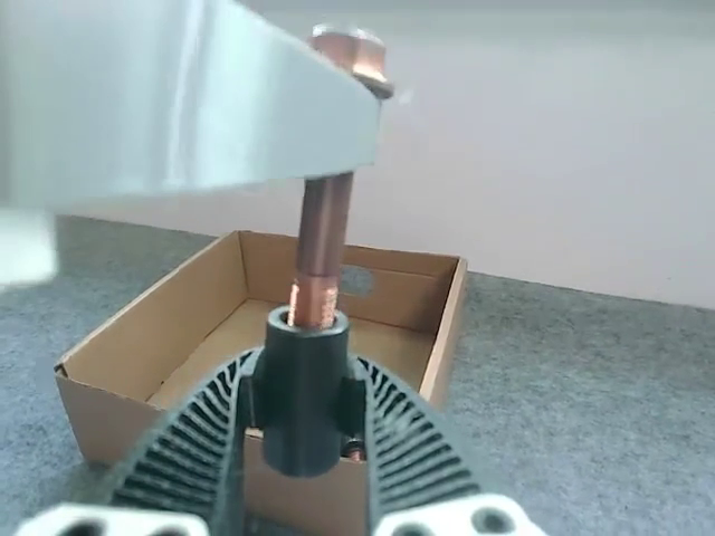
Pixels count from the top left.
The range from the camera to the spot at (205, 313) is thirty-nine centimetres.
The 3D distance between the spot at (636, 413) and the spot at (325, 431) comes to twenty-seven centimetres.
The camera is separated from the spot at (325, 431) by eleven centimetres.
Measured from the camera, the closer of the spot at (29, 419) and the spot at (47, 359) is the spot at (29, 419).
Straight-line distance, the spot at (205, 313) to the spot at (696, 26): thirty-eight centimetres.
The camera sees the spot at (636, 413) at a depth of thirty-one centimetres.
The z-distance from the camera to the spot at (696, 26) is thirty-two centimetres.
